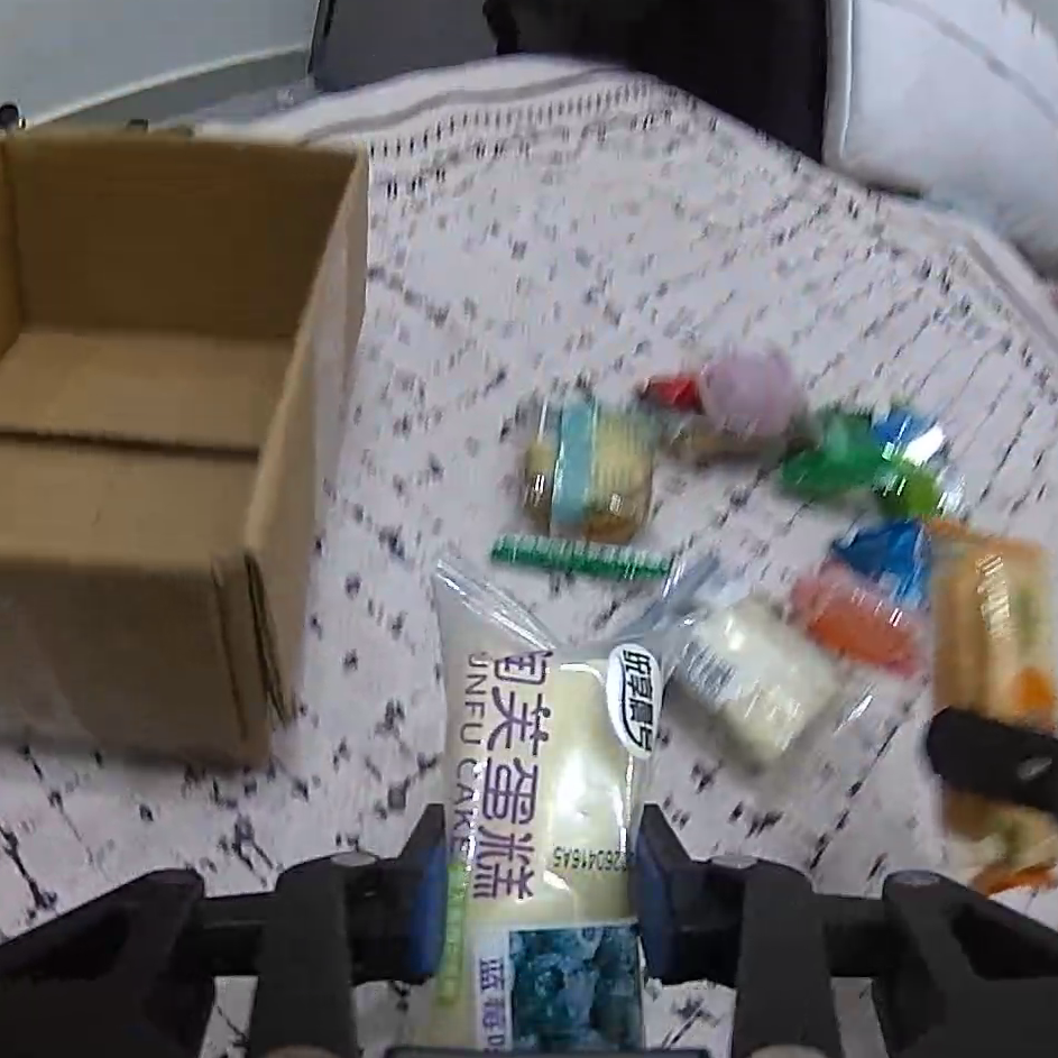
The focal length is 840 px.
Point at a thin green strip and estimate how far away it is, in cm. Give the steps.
Position in the image: (578, 557)
Opposite edges: (493, 547), (671, 568)
Apparent size = sqrt((671 - 493)^2 + (568 - 547)^2) = 179 px
Physical size: about 6.3 cm
Depth = focal length * physical size / apparent size = 840 * 6.3 / 179 = 29.6 cm
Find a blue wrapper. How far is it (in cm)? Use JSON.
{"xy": [881, 551], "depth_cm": 30.2}
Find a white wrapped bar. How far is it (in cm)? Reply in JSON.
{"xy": [752, 691], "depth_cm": 25.1}
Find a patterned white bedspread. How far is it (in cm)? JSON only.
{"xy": [780, 248], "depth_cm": 45.4}
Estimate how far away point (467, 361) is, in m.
0.331
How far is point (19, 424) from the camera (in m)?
0.257
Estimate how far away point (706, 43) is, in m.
0.511
